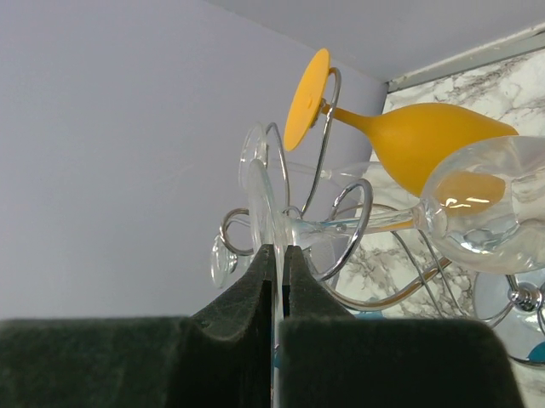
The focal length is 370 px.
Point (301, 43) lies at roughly 75 cm from the camera.
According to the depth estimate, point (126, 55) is 64 cm from the camera.
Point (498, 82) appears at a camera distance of 52 cm.
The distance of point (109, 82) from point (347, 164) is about 48 cm.
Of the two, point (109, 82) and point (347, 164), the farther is point (347, 164).
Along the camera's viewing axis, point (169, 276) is 69 cm out.
